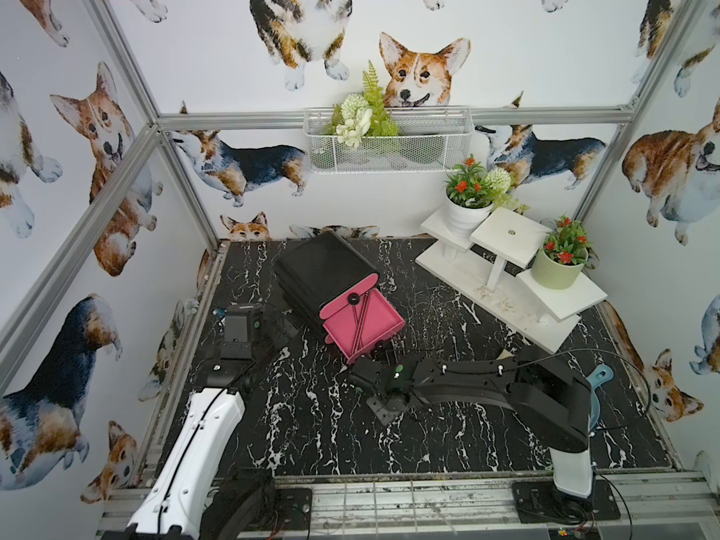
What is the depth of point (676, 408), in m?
0.866
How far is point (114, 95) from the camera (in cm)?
81.6
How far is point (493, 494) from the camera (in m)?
0.775
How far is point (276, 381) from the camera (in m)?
0.934
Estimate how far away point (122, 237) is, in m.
0.814
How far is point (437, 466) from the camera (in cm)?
80.9
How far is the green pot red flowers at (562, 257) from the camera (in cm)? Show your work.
Physical size ≈ 10.8 cm
Endpoints: (543, 241), (581, 273)
Apparent size = √((581 − 543)² + (273 − 241)²) = 50 px
Focal length ≈ 380 px
Distance = focal length × physical size ÷ apparent size = 380 × 10.8 ÷ 50 = 82.1 cm
